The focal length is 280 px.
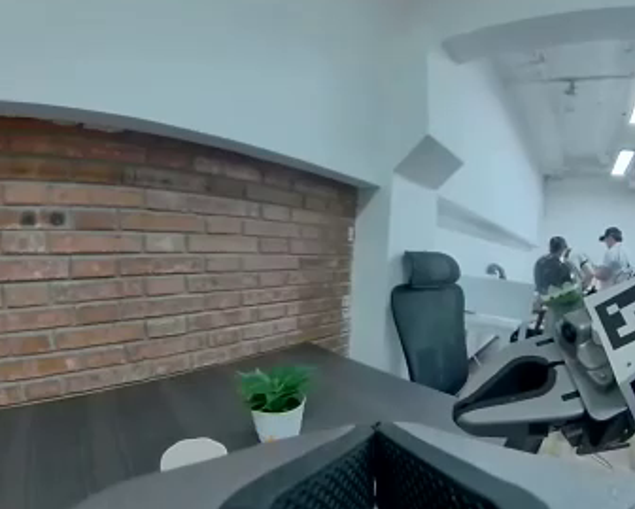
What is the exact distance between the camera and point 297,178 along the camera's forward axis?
3.519 feet

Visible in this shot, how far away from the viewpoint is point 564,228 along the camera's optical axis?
4122mm

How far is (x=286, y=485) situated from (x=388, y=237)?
44.68 inches

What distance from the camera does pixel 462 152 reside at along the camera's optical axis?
122.4cm

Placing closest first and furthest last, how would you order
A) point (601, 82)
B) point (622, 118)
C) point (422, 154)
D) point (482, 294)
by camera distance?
point (422, 154)
point (482, 294)
point (601, 82)
point (622, 118)

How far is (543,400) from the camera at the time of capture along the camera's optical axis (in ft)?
0.52

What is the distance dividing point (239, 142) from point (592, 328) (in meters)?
0.84

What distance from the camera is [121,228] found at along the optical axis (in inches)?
28.05

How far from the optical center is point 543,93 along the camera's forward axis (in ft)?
7.84

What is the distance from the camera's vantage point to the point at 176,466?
35.9 centimetres

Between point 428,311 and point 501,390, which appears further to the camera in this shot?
point 428,311

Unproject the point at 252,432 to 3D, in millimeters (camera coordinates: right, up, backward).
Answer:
(-154, -378, -558)

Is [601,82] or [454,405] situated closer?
[454,405]

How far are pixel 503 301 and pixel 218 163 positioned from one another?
64.58 inches

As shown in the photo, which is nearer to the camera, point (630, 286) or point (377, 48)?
point (630, 286)

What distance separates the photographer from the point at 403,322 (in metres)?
1.05

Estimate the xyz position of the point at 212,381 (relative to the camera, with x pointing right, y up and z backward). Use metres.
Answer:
(-0.313, -0.358, -0.780)

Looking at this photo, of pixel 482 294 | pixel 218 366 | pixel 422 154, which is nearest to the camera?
pixel 218 366

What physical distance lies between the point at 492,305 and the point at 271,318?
52.50 inches

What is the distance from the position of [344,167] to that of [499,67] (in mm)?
2536

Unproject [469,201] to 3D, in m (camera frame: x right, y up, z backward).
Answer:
(1.081, 0.402, -1.855)

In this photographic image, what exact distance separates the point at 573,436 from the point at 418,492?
0.22 m

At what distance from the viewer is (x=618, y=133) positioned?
2.53 m
